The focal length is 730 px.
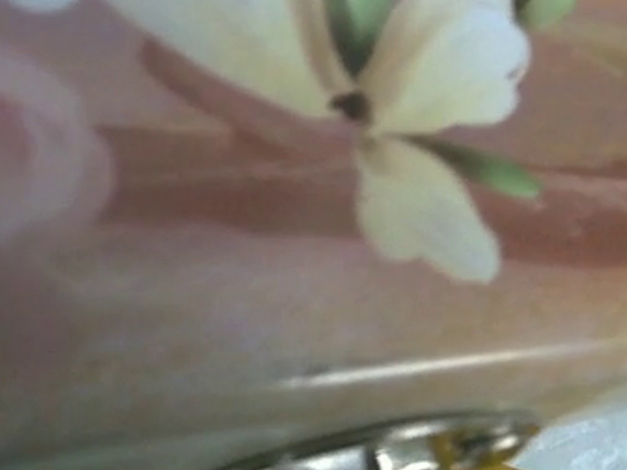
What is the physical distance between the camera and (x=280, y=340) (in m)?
0.05

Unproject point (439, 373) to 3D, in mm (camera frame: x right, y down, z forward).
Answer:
(8, 9, 48)

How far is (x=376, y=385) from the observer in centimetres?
4.8

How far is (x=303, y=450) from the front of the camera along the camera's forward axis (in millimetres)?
53

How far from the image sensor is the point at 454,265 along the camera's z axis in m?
0.05

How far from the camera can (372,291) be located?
4.8 centimetres

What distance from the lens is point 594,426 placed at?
5.71 inches

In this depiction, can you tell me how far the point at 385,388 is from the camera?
0.05 m

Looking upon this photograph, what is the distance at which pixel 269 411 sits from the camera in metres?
0.05

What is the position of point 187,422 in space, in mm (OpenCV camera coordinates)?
(-8, 12, 46)

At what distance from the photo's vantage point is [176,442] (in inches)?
1.85
